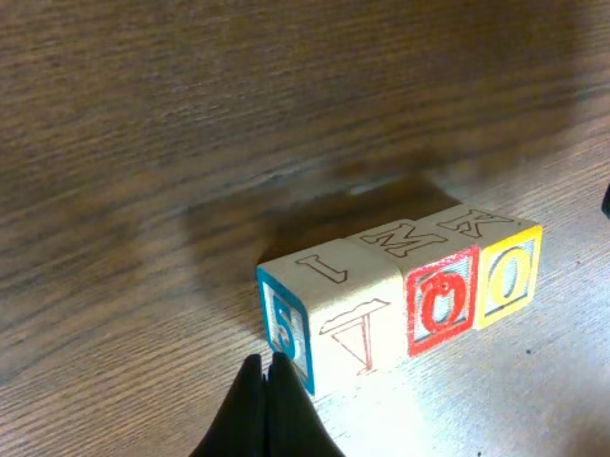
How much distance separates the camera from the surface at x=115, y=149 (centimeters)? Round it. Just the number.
10
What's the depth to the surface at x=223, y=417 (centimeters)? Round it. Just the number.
7
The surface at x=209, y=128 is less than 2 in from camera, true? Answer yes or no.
no
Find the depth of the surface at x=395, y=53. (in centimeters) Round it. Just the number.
13
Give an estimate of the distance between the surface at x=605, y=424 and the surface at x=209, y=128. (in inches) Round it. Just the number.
14
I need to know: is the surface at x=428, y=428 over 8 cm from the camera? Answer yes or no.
yes
